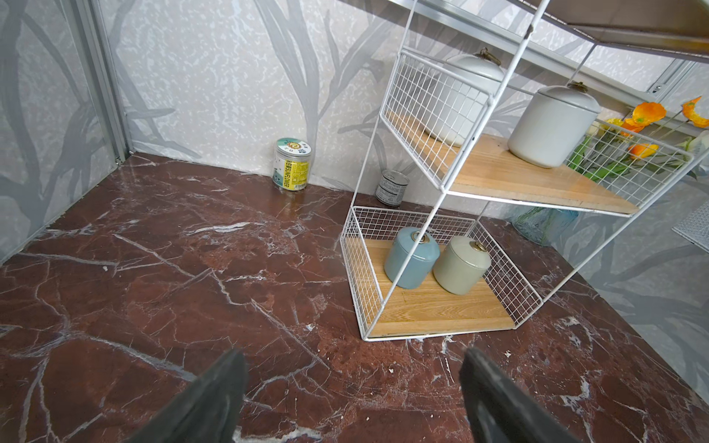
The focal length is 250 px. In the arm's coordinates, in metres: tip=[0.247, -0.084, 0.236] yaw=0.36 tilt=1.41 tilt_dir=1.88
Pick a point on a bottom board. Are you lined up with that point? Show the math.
Bottom board: pixel (424, 309)
Going straight down, the gripper lands: below the picture
Gap right in the picture ≈ 0.189 m
Gap up in the picture ≈ 0.204 m
Picture right, in the arm's axes = (cos(yaw), sin(yaw)) = (cos(0.36), sin(0.36)) = (0.936, 0.352)
Picture up, in the arm's axes = (-sin(yaw), cos(yaw)) = (-0.352, 0.936)
Move = gap right × picture right + gap up × picture up = 0.189 × (0.936, 0.352) + 0.204 × (-0.352, 0.936) = (0.105, 0.257) m
Target = tip + move = (0.247, -0.084) + (0.105, 0.257) = (0.352, 0.173) m
Length of the move = √(0.105² + 0.257²) = 0.278 m
Lined up (within 0.02 m)? 0.278 ≥ 0.02, so no
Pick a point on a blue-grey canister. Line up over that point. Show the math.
Blue-grey canister: pixel (427, 253)
Going straight down, the gripper lands: below the picture
Gap right in the picture ≈ 0.164 m
Gap up in the picture ≈ 0.244 m
Picture right, in the arm's axes = (cos(yaw), sin(yaw)) = (cos(0.36), sin(0.36)) = (0.936, 0.352)
Picture up, in the arm's axes = (-sin(yaw), cos(yaw)) = (-0.352, 0.936)
Move = gap right × picture right + gap up × picture up = 0.164 × (0.936, 0.352) + 0.244 × (-0.352, 0.936) = (0.068, 0.286) m
Target = tip + move = (0.247, -0.084) + (0.068, 0.286) = (0.315, 0.202) m
Length of the move = √(0.068² + 0.286²) = 0.294 m
Lined up before the move (within 0.02 m)? 0.294 ≥ 0.02, so no
